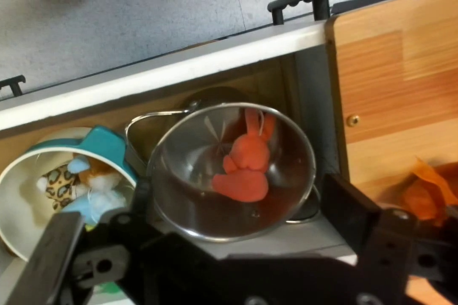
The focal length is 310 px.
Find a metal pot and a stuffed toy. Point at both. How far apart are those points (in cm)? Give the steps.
Metal pot: at (215, 218), depth ≈ 27.7 cm
Stuffed toy: at (60, 185), depth ≈ 27.0 cm
Difference in the image plane ≈ 13.8 cm
Depth difference = 27.7 − 27.0 = 0.7 cm
Straight-line distance = √(difference in the image plane² + depth difference²) = √(13.8² + 0.7²) = 13.8 cm
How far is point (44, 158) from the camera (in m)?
0.272
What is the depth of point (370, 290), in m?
0.072
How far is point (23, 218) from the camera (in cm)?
28.7
